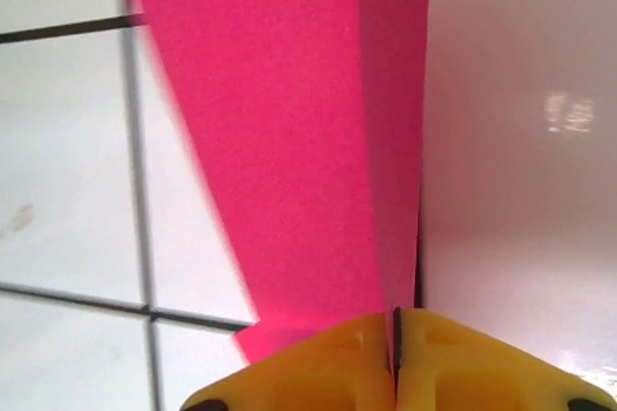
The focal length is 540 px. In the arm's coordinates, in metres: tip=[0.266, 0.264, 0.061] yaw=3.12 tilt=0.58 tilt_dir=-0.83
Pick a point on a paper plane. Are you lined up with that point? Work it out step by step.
Paper plane: at (293, 96)
Going straight down, the gripper lands at: (475, 265)
Error right in the image ≈ -0.033 m
Error up in the image ≈ 0.043 m
Image right, in the arm's axes = (cos(yaw), sin(yaw)) = (cos(3.12), sin(3.12)) = (-1.000, 0.022)
Image up, in the arm's axes = (-sin(yaw), cos(yaw)) = (-0.022, -1.000)
Move = error right * image right + error up * image up = -0.033 * (-1.000, 0.022) + 0.043 * (-0.022, -1.000) = (0.032, -0.044) m
Goal = tip + move = (0.266, 0.264) + (0.032, -0.044) = (0.298, 0.220) m
Length of the move = sqrt(0.032^2 + (-0.044)^2) = 0.054 m
Lined up (within 0.02 m)? 0.054 >= 0.02, so no
